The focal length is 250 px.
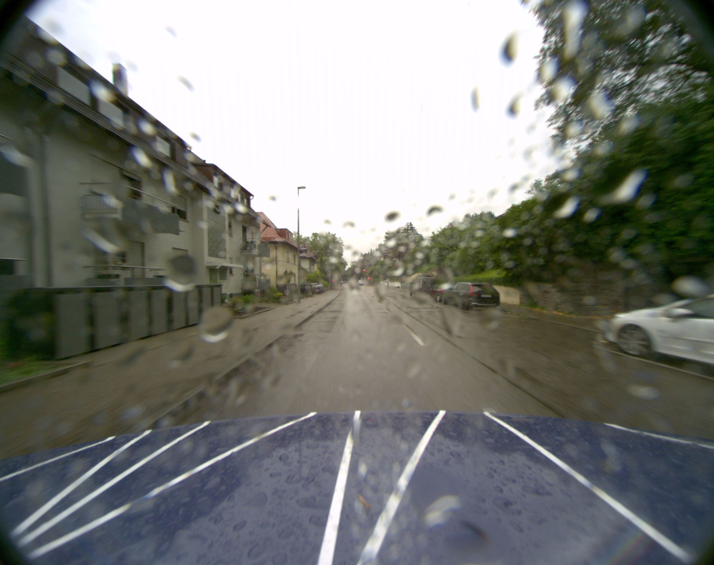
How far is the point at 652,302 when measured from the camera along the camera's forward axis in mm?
10646

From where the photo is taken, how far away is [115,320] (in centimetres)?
578

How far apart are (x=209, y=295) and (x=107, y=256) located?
3818 millimetres

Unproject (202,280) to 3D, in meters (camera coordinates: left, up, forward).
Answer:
(8.80, 0.25, 14.12)

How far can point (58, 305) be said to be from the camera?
15.3 ft

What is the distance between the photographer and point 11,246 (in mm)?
6833

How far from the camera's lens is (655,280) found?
29.7 feet

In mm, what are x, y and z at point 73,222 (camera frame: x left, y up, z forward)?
(9434, 2073, 8290)

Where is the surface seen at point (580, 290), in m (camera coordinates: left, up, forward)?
(-10.85, -0.26, 12.25)

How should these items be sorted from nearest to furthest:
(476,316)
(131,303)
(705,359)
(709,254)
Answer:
(705,359), (131,303), (709,254), (476,316)

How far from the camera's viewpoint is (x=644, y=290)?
10162 mm

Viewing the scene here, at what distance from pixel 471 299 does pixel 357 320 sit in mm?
6397

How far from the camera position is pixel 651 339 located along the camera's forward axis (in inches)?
185

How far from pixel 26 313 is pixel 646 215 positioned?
16.1 meters

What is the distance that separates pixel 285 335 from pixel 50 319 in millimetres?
4741

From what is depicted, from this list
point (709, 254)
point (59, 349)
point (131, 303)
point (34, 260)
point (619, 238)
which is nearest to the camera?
point (59, 349)

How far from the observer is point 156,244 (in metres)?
11.6

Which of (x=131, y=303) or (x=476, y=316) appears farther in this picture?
(x=476, y=316)

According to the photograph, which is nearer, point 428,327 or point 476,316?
point 428,327

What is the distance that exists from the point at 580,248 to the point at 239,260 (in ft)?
67.9

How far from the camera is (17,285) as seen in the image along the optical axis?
597cm

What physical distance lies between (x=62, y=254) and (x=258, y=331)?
658cm

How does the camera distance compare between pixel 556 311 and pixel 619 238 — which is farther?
pixel 556 311
